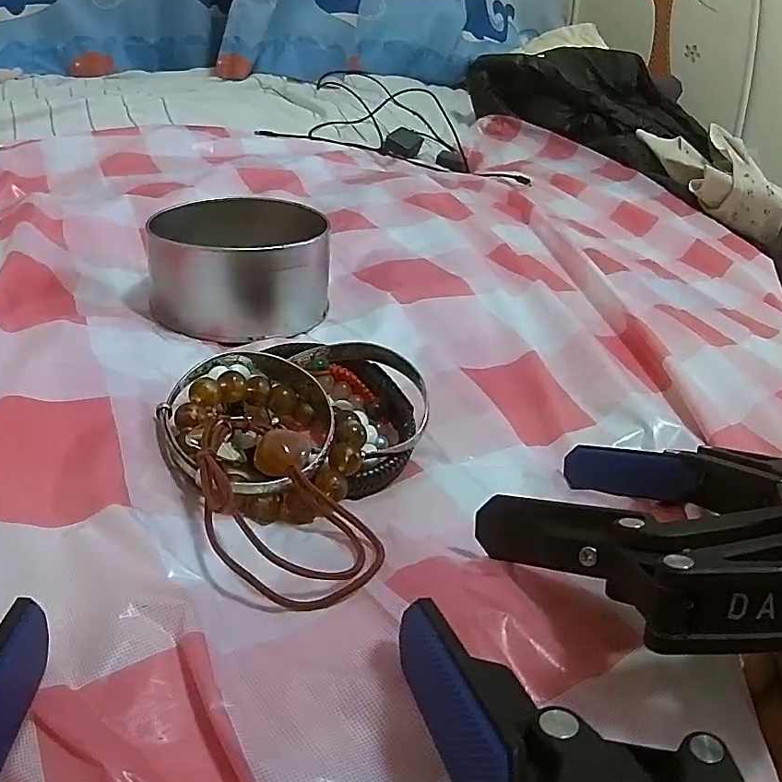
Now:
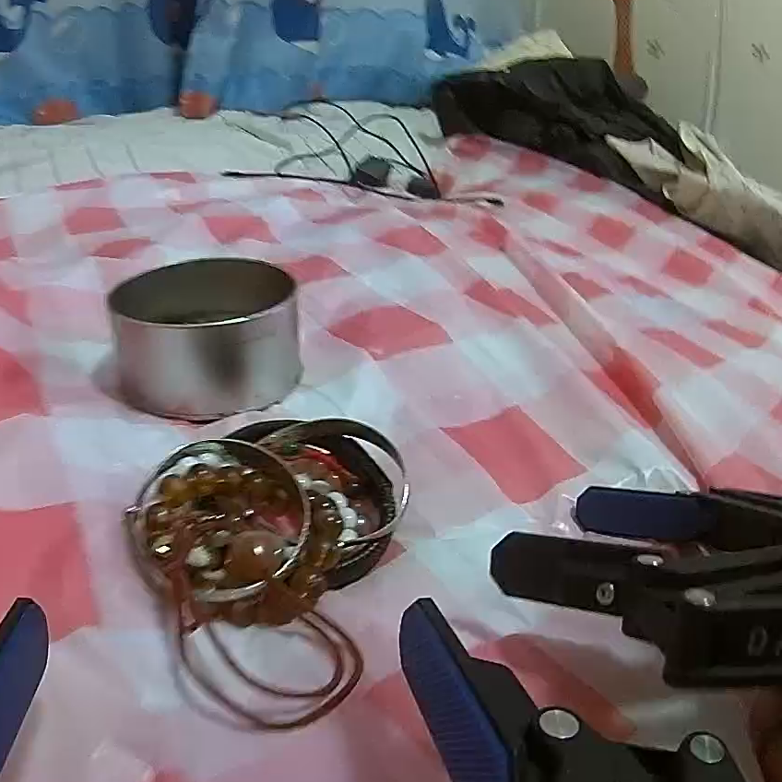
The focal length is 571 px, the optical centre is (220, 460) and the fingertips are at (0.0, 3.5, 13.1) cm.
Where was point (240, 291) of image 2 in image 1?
[273, 228]
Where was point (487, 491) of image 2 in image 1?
[500, 430]
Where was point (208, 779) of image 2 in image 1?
[231, 651]
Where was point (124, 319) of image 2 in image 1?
[163, 242]
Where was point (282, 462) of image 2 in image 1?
[309, 375]
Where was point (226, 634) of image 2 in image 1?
[251, 523]
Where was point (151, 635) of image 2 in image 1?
[178, 520]
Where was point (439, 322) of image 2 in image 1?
[462, 276]
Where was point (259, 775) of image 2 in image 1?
[281, 649]
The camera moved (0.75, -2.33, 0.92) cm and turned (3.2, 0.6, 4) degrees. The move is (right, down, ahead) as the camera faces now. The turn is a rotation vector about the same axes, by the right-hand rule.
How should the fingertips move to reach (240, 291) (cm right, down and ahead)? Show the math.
In image 1: (273, 228)
Lens distortion: too large to triangulate
Depth ~ 31.4 cm
Right of the camera ~ 1.1 cm
Down from the camera ~ -9.6 cm
From the fingertips = (right, down, depth) - fingertips = (1.1, -9.6, 31.4) - (0.0, 3.5, 13.1) = (1.1, -13.1, 18.3) cm
Would closing now pinch that exact spot? no
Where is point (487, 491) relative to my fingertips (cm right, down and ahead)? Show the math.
In image 1: (500, 430)
Lens distortion: too large to triangulate
Depth ~ 21.6 cm
Right of the camera ~ 11.0 cm
Down from the camera ~ 1.3 cm
From the fingertips = (right, down, depth) - fingertips = (11.0, 1.3, 21.6) - (0.0, 3.5, 13.1) = (11.0, -2.2, 8.5) cm
Would closing now pinch that exact spot? no
